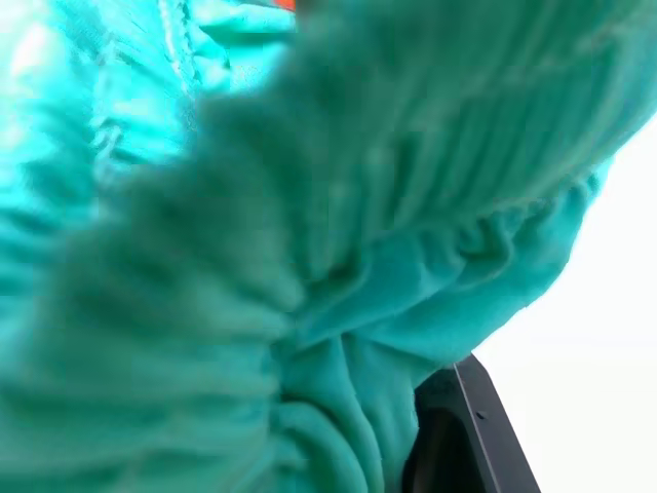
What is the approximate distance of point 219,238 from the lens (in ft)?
0.219

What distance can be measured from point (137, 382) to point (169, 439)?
0.011 m

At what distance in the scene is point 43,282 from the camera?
0.061 meters

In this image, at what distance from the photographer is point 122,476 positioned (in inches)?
2.50

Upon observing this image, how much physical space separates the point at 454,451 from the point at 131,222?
0.066 metres

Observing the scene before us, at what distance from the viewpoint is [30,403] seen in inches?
2.23

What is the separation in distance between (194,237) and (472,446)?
0.188ft

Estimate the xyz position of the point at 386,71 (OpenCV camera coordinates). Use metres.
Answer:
(0.010, -0.029, 0.066)

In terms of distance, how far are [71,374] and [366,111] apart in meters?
0.062

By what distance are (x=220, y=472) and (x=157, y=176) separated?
0.050 metres

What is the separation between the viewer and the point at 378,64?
6.5 cm

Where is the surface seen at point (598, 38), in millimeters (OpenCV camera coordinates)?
(51, -39, 74)

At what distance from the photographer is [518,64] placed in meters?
0.073

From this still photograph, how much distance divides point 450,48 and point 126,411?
79 mm

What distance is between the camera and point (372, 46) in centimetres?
6.3

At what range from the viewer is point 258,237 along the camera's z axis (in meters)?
0.070

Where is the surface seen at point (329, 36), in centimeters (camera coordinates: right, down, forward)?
(0.1, -3.3, 6.2)

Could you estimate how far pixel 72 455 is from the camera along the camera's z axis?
0.195 feet
